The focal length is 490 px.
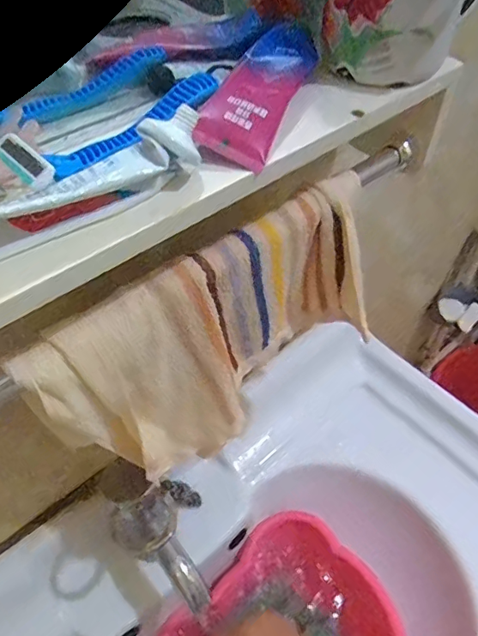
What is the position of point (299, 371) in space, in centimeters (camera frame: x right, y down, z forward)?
(8.6, 7.7, 71.1)

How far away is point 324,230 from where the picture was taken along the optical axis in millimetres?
392

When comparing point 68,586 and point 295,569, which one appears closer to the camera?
point 68,586

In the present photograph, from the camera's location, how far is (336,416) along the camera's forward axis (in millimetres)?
703

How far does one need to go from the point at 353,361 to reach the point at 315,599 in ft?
1.001

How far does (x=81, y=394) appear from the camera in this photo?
305 mm

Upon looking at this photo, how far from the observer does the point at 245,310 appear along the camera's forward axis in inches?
15.46

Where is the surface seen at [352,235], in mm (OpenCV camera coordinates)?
(90, -66, 394)

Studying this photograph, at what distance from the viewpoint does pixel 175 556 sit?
0.464m

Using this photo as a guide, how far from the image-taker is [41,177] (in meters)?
0.242

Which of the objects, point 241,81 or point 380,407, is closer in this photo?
point 241,81

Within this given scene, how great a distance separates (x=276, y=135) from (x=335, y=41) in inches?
3.96

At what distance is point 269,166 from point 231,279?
0.298 ft

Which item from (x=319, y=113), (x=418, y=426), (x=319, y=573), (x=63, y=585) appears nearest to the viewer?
(x=319, y=113)

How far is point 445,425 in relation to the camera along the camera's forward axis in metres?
0.651

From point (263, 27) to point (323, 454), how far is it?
0.538m

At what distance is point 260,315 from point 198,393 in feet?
0.270

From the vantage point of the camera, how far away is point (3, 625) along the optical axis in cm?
49.3

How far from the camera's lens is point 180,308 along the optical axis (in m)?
0.324

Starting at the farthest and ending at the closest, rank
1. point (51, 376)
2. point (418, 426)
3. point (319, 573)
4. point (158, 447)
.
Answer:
1. point (418, 426)
2. point (319, 573)
3. point (158, 447)
4. point (51, 376)

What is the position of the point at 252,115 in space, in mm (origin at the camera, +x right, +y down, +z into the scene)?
(8, -120, 291)

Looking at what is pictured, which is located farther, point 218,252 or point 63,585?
point 63,585

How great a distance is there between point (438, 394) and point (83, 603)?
0.500 m
